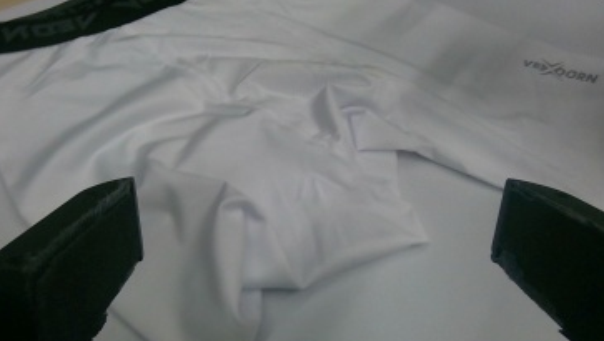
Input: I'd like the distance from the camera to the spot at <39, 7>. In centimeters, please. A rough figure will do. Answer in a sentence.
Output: The distance from the camera to the spot at <39, 7> is 29 centimeters.
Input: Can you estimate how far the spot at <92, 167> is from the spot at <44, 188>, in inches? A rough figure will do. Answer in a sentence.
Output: The straight-line distance between the spot at <44, 188> and the spot at <92, 167> is 1 inch.
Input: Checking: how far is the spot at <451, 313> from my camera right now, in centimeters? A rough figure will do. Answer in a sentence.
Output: The spot at <451, 313> is at a depth of 20 centimeters.
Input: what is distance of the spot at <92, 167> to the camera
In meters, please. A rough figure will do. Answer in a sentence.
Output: The distance between the lens and the spot at <92, 167> is 0.22 meters.
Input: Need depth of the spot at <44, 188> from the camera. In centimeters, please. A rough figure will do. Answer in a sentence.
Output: From the lens, the spot at <44, 188> is about 21 centimeters away.
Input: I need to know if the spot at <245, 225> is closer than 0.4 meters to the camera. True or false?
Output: true
